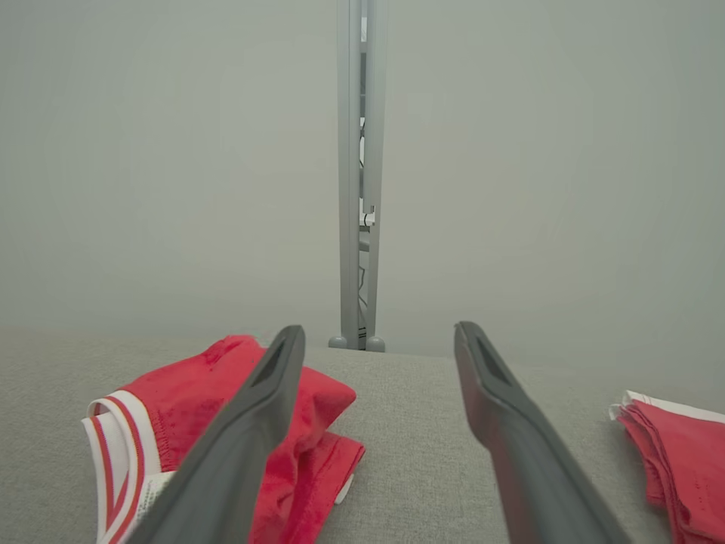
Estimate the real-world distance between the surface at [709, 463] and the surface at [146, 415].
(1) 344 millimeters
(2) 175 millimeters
(1) 344 millimeters
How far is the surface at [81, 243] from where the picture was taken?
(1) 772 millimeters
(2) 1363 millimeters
(1) 772 millimeters
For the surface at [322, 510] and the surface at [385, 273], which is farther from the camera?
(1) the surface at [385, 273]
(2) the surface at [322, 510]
(1) the surface at [385, 273]
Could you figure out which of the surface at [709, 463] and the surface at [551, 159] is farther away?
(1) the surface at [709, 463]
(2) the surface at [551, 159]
(2) the surface at [551, 159]
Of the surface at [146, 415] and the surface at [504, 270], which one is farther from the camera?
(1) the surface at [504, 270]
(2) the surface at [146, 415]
(1) the surface at [504, 270]
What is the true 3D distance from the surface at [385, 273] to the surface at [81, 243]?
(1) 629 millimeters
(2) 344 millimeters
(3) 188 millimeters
(1) 629 millimeters
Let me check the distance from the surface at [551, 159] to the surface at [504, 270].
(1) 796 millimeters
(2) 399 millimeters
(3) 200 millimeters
(3) 200 millimeters
